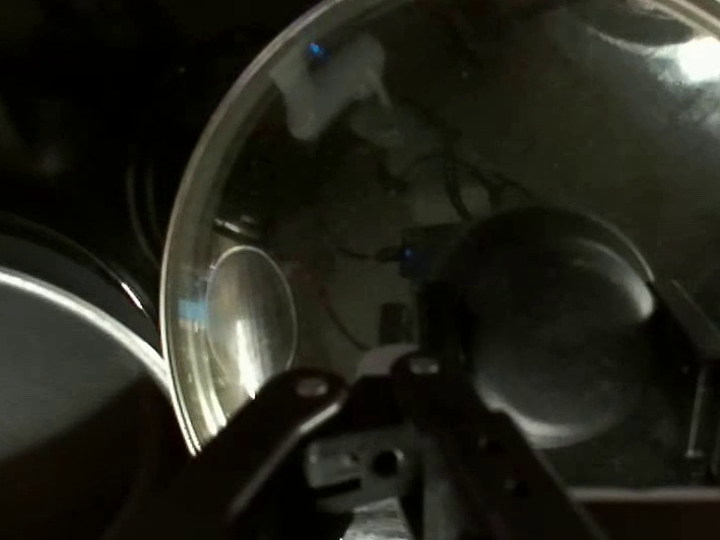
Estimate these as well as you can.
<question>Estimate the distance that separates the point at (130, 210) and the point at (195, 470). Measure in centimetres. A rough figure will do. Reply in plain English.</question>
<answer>Straight-line distance, the point at (130, 210) to the point at (195, 470): 23 cm.</answer>
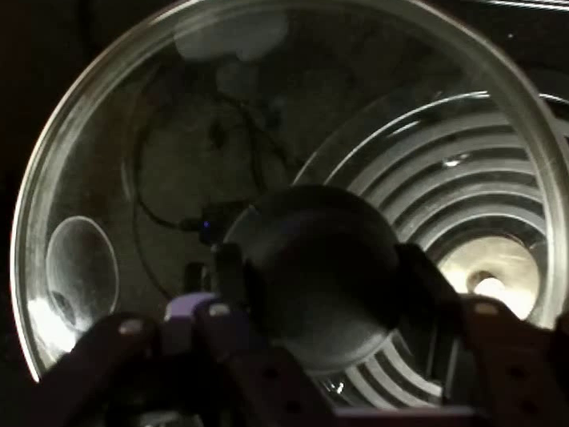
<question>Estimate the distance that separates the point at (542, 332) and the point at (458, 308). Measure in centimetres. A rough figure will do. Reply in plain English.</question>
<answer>Straight-line distance, the point at (542, 332) to the point at (458, 308): 2 cm.</answer>
